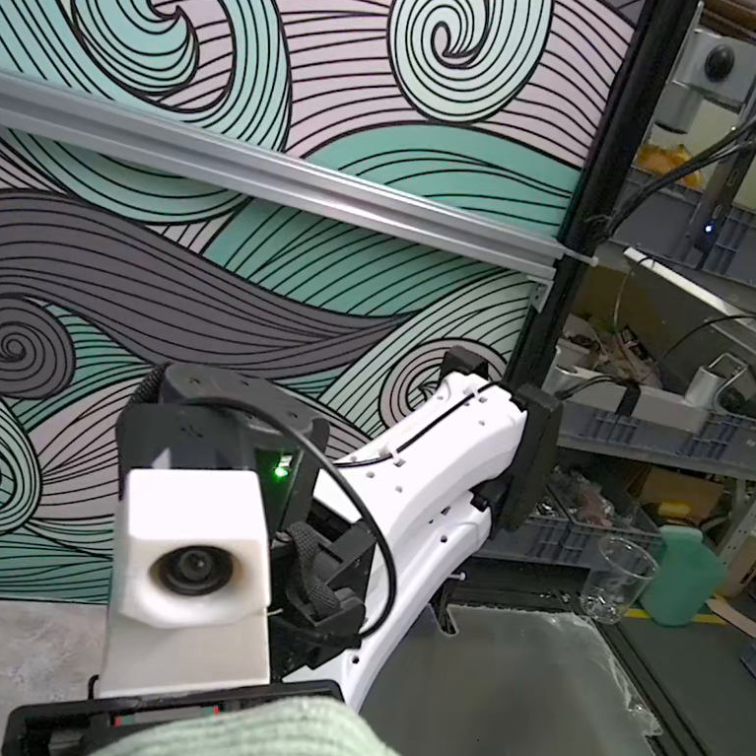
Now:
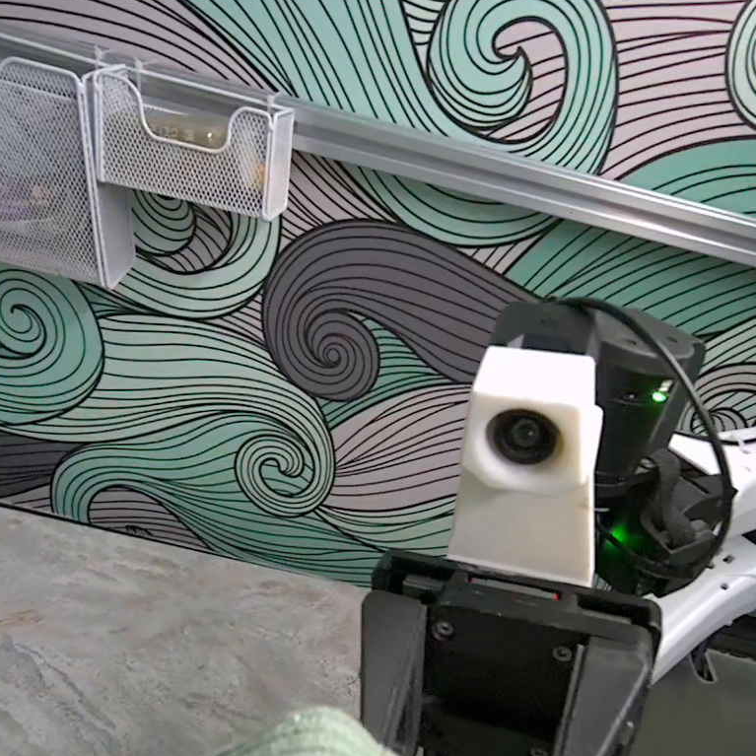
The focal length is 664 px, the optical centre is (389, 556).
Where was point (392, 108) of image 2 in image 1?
[39, 62]
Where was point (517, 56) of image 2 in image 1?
[178, 17]
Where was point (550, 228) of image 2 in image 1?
[242, 205]
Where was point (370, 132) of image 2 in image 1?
[11, 87]
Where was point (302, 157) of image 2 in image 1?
out of view
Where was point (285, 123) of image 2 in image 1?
out of view
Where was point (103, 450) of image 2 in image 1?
out of view
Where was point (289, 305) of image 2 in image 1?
out of view
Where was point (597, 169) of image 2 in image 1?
[280, 146]
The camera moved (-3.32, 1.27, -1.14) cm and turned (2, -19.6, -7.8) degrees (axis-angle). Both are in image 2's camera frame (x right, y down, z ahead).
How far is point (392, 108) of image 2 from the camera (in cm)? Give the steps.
Same point in image 1: (39, 62)
Lens distortion: small, but non-square pixels can throw off triangulation
Depth ≈ 55.5 cm
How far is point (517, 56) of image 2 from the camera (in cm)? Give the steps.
Same point in image 1: (178, 17)
Lens distortion: small, but non-square pixels can throw off triangulation
Depth ≈ 52.6 cm
